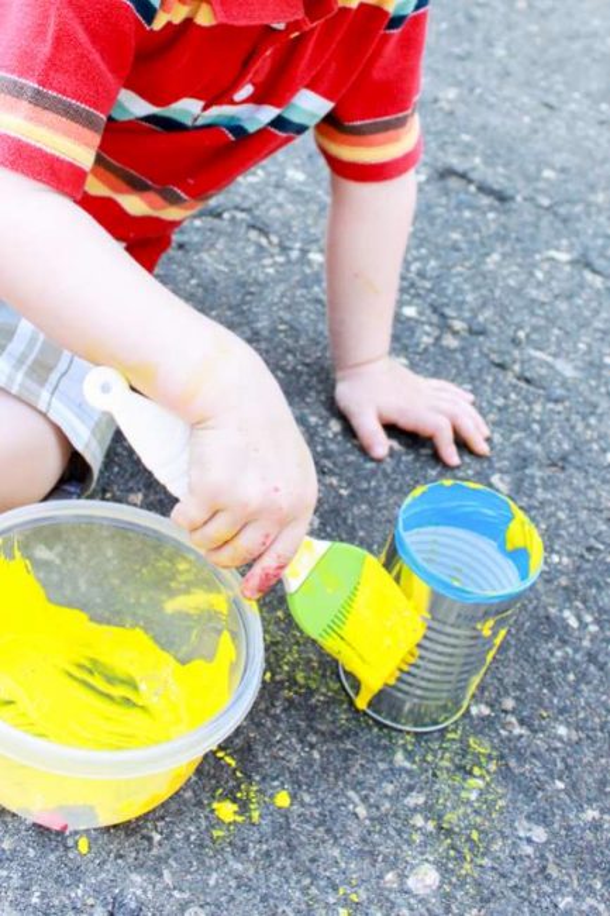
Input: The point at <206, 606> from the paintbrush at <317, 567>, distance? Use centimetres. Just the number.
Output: 6.7
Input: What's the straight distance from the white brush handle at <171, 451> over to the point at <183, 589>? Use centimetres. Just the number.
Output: 13.8
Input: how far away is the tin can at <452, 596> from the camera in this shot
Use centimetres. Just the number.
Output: 90.3
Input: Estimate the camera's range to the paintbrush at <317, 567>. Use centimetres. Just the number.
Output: 92.6
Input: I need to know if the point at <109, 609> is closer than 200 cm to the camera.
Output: Yes
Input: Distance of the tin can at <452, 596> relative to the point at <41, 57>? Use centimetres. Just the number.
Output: 31.5
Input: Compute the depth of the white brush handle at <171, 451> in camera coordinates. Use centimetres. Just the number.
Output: 84.7
